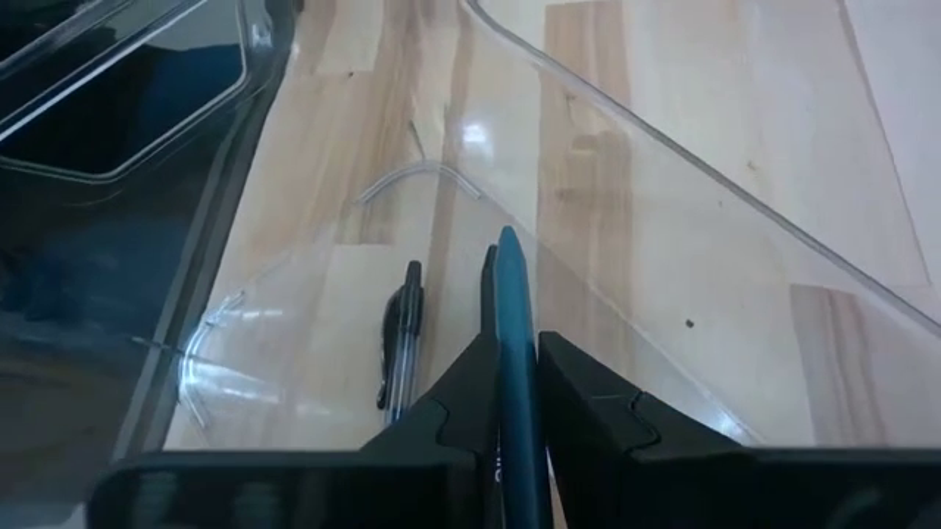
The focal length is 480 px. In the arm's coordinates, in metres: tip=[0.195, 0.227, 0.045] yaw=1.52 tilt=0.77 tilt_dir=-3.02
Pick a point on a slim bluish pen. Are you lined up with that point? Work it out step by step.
Slim bluish pen: pixel (512, 346)
Going straight down, the gripper lands at: (519, 346)
Offset right in the image ≈ -0.001 m
Offset up in the image ≈ -0.002 m
Image right, in the arm's axes = (cos(yaw), sin(yaw)) = (cos(1.52), sin(1.52)) = (0.051, 0.999)
Image up, in the arm's axes = (-sin(yaw), cos(yaw)) = (-0.999, 0.051)
Move = offset right · image right + offset up · image up = -0.001 · (0.051, 0.999) + (-0.002) · (-0.999, 0.051) = (0.002, -0.001) m
New position = tip + move = (0.195, 0.227) + (0.002, -0.001) = (0.197, 0.226) m
Length of the move = √(0.002² + (-0.001)²) = 0.002 m
Lined up (within 0.02 m)? 0.002 < 0.02, so yes
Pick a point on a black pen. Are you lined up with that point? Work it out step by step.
Black pen: pixel (397, 337)
Going straight down, the gripper lands at: (519, 346)
Offset right in the image ≈ -0.048 m
Offset up in the image ≈ 0.019 m
Image right, in the arm's axes = (cos(yaw), sin(yaw)) = (cos(1.52), sin(1.52)) = (0.051, 0.999)
Image up, in the arm's axes = (-sin(yaw), cos(yaw)) = (-0.999, 0.051)
Move = offset right · image right + offset up · image up = -0.048 · (0.051, 0.999) + 0.019 · (-0.999, 0.051) = (-0.021, -0.047) m
New position = tip + move = (0.195, 0.227) + (-0.021, -0.047) = (0.174, 0.180) m
Length of the move = √((-0.021)² + (-0.047)²) = 0.051 m
Lined up (within 0.02 m)? 0.051 ≥ 0.02, so no
